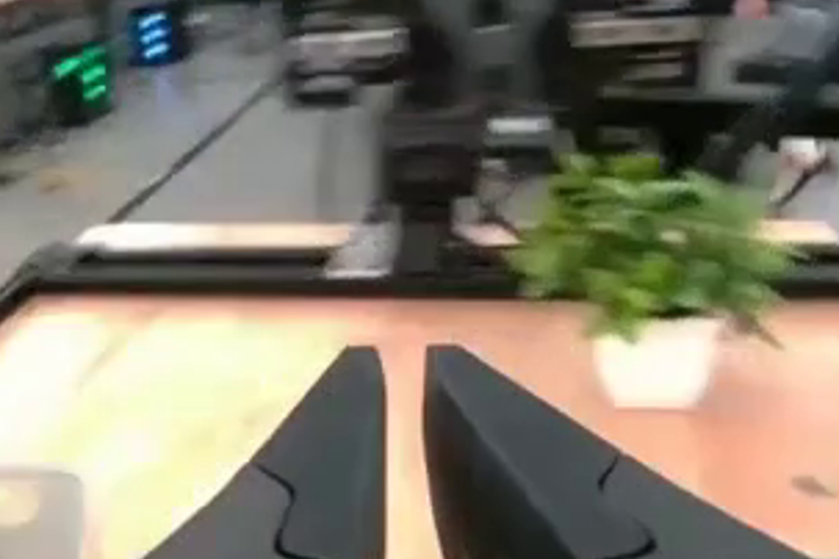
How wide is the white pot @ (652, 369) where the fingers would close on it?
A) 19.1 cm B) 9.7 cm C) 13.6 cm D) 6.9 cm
D
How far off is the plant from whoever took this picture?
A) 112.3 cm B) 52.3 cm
B
